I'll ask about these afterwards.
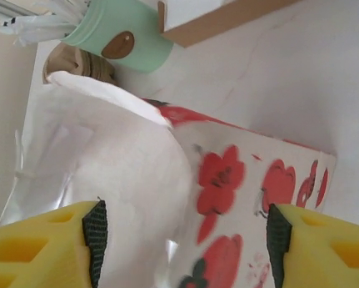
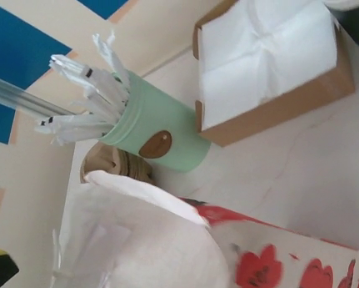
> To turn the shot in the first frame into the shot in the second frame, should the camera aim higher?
yes
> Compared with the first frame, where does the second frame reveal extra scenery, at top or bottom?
top
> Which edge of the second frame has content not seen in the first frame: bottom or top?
top
